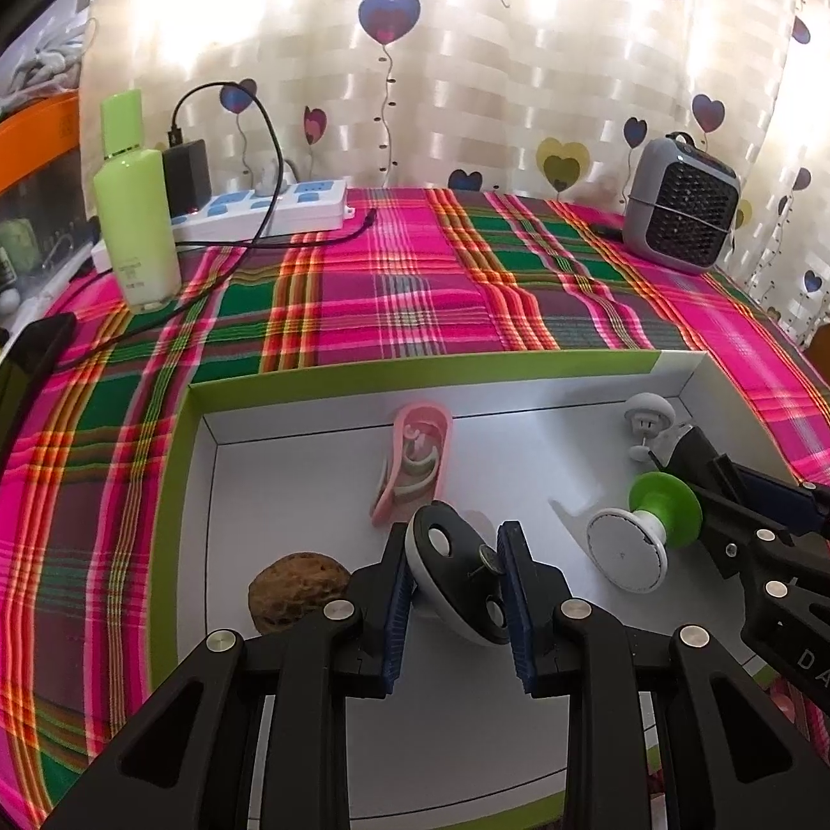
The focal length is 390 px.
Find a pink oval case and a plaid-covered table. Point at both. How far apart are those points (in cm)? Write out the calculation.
Pink oval case: pixel (414, 460), depth ≈ 13.3 cm
Plaid-covered table: pixel (391, 300), depth ≈ 21.8 cm
Offset across the image ≈ 9.0 cm
Depth offset = 21.8 - 13.3 = 8.5 cm
Total distance = √(offset across the image² + depth offset²) = √(9.0² + 8.5²) = 12.4 cm
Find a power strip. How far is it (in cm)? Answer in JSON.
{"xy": [308, 217], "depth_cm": 26.4}
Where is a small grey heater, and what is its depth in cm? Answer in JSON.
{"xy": [682, 204], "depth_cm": 27.5}
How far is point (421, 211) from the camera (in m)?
0.323
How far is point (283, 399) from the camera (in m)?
0.134
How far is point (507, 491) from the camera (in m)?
0.148
